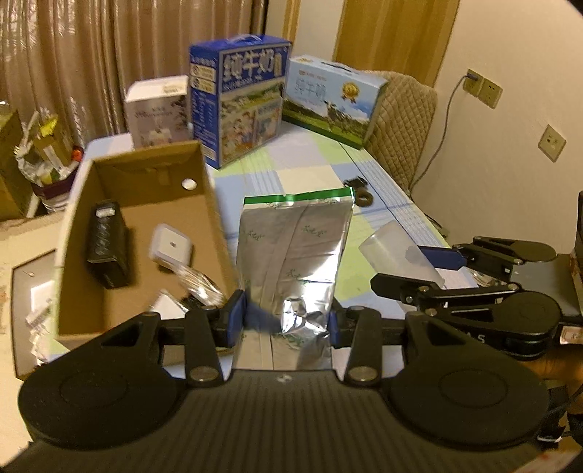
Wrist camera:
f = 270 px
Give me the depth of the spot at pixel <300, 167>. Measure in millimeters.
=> 655
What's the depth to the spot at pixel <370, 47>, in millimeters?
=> 725
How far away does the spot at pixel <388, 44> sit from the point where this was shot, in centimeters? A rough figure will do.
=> 73
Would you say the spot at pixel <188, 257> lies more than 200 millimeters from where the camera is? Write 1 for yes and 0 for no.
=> 1
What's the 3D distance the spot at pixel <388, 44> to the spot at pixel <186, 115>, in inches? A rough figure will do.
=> 29
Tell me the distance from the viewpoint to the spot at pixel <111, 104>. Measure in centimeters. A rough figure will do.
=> 124
